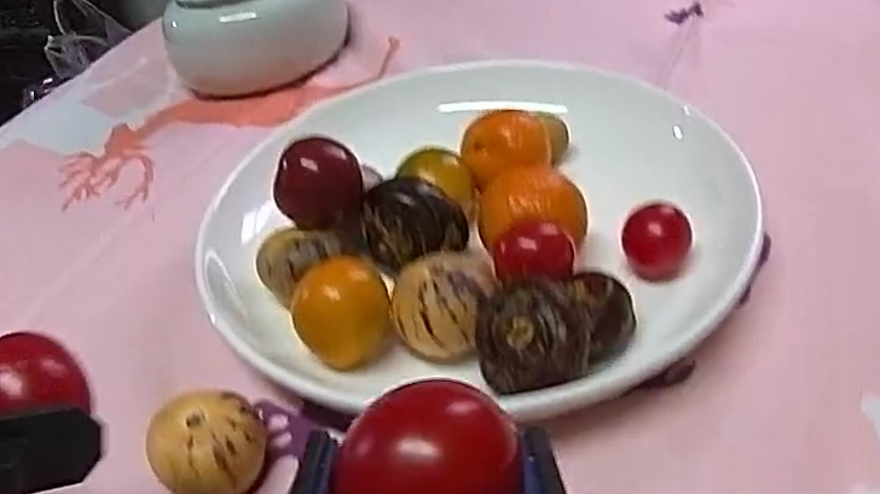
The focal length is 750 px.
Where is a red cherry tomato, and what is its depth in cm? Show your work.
Pixel: (430, 465)
Edge pixels: (331, 477), (520, 477)
Size in the image = 520 − 331 = 189 px
Actual size ≈ 2.8 cm
Distance from the camera = focal length × actual size ÷ size in the image = 750 × 2.8 ÷ 189 = 11.1 cm
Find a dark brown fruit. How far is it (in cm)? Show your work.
Pixel: (532, 333)
Edge pixels: (476, 343), (589, 324)
Size in the image = √((589 − 476)² + (343 − 324)²) = 115 px
Actual size ≈ 4.1 cm
Distance from the camera = focal length × actual size ÷ size in the image = 750 × 4.1 ÷ 115 = 26.7 cm
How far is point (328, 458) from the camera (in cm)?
11.4
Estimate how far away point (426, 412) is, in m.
0.108
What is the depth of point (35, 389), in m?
0.146
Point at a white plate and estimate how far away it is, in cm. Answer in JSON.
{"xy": [638, 143], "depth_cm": 37.5}
